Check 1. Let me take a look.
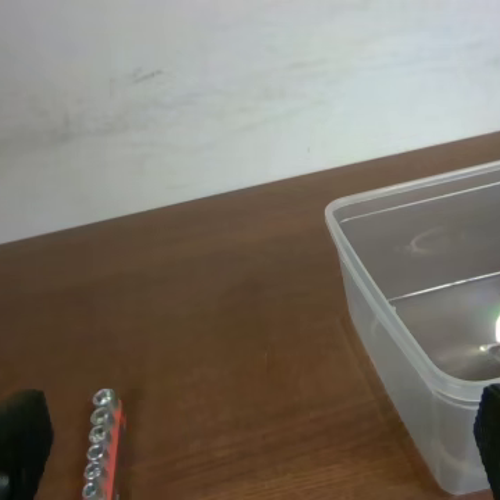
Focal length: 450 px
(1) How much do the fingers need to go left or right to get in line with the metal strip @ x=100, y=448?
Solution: 10.2 centimetres left
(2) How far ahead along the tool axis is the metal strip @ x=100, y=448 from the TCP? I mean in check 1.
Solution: Approx. 12.5 centimetres
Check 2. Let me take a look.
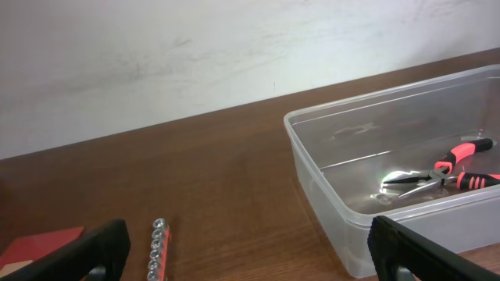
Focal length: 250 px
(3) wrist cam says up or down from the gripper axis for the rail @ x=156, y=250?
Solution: Down
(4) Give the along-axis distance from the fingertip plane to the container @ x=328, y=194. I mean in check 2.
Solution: Approx. 10.0 centimetres
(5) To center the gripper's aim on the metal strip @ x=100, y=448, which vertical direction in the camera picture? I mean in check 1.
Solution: Down
